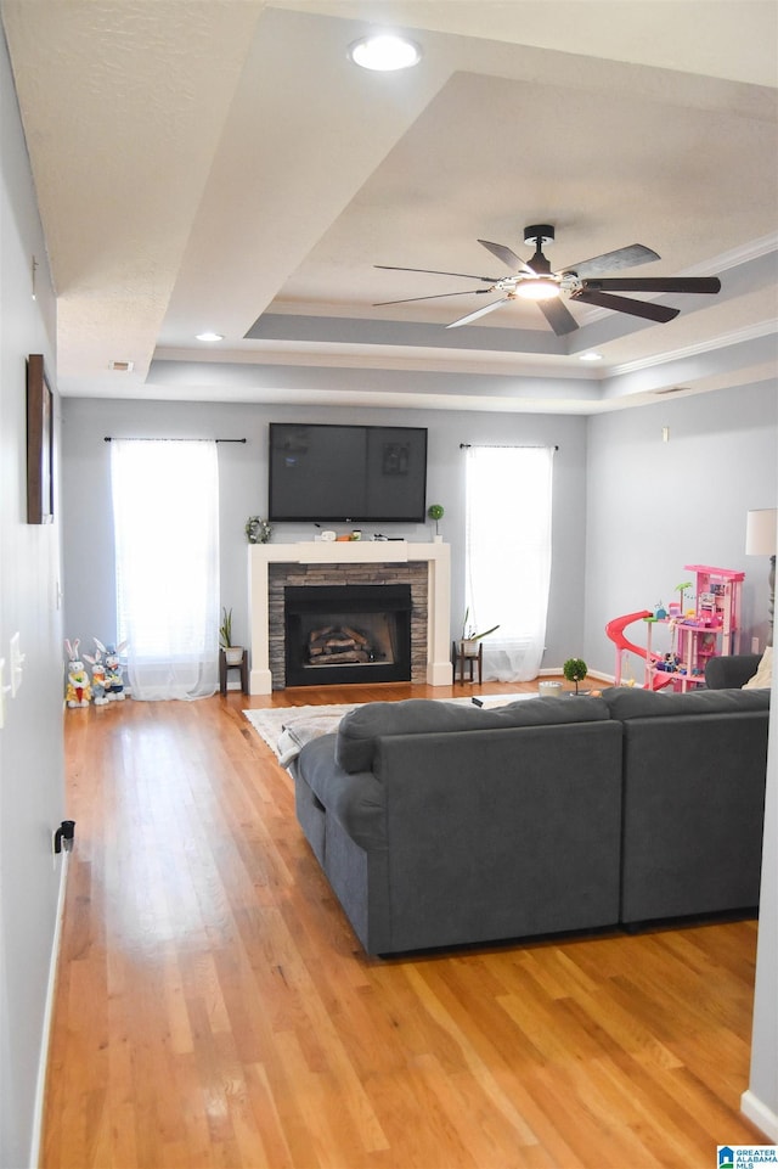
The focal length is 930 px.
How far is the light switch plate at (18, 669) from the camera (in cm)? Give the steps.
Opposite edges: (16, 633), (16, 694)
Actual size ≈ 13.5 cm
Size in pixels = 694 − 633 = 61 px
Depth = focal length × actual size ÷ size in pixels = 930 × 13.5 ÷ 61 = 205.8 cm
